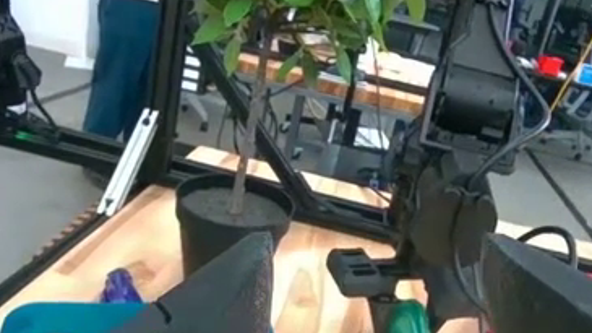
With respect to the image's vertical axis, is the black pot seen at (211, 231) displaced down or up from the green pepper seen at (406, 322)?
Options: down | up
Answer:
up
To reach the green pepper, does the black pot seen at (211, 231) need to go left or right, judging by the image?
Options: right | left
Answer:
right
Can you tell me whether moving the gripper 10 centimetres forward would leave its fingertips short of the green pepper?
Options: Yes | No
Answer:
Yes
